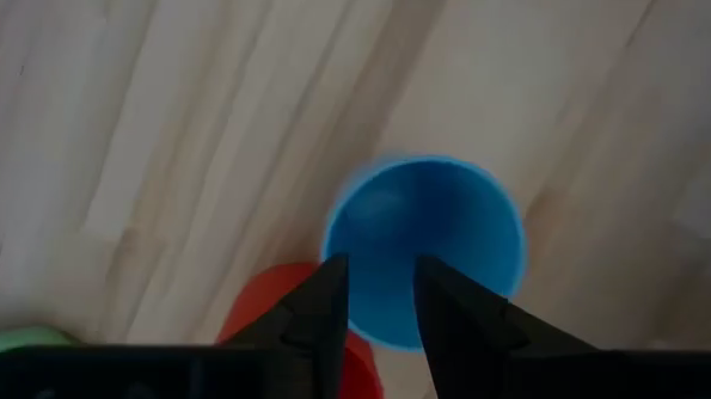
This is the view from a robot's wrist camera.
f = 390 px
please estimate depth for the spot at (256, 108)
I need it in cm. 22.6
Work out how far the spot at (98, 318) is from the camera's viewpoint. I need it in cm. 24.1
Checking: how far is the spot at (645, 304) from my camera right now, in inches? 10.8
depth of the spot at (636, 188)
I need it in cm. 25.8
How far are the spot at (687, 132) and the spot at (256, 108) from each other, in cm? 27.8
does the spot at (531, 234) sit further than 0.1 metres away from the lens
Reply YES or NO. YES
